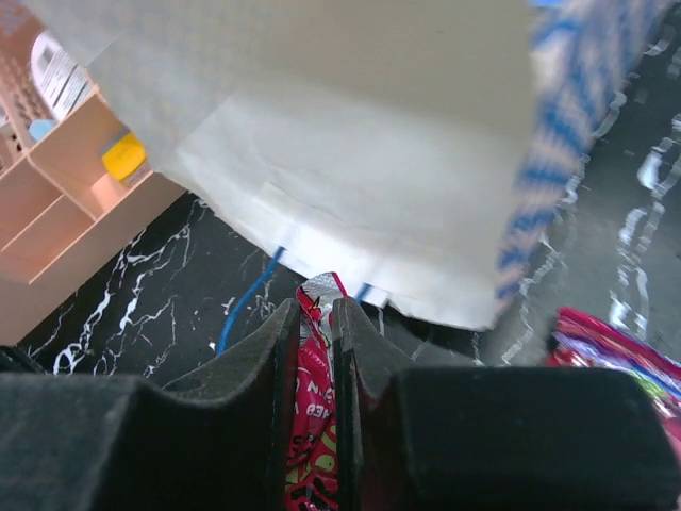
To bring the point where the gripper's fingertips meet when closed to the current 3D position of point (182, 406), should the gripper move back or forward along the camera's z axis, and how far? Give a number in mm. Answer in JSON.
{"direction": "back", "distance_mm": 112}

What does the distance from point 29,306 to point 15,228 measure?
72 millimetres

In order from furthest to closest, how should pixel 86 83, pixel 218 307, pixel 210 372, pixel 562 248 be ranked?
pixel 86 83 > pixel 218 307 > pixel 562 248 > pixel 210 372

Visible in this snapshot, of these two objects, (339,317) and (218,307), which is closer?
(339,317)

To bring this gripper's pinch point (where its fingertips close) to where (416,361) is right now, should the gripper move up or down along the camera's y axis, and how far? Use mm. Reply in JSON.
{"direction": "down", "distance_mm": 53}

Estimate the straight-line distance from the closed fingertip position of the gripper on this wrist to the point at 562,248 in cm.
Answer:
20.5

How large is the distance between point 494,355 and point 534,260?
7.0cm

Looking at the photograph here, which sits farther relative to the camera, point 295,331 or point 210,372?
point 295,331

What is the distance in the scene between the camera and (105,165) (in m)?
0.370

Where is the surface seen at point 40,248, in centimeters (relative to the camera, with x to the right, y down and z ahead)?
(-27.1, -1.0, 37.4)

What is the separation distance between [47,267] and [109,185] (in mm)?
90

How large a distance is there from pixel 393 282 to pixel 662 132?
21.4 centimetres

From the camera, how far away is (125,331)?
1.214 feet

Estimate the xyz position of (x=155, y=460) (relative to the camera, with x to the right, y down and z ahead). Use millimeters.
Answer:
(-14, 15, 32)

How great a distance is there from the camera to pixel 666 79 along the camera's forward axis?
0.294 meters

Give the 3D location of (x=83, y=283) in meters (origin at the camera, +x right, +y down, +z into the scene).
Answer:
(-0.250, 0.023, 0.402)

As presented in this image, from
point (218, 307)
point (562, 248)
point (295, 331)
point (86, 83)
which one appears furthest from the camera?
point (86, 83)

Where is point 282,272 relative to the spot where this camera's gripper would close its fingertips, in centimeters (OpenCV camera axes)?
(-3.9, -0.7, 19.0)

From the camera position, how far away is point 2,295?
0.357m

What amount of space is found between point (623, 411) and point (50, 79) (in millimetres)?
551

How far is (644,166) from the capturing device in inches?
11.03

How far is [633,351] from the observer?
225 mm

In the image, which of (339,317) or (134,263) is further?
(134,263)

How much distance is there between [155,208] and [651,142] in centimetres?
40.3

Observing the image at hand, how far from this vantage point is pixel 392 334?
29.7 cm

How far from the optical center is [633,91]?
29.8 centimetres

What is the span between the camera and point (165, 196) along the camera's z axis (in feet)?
1.273
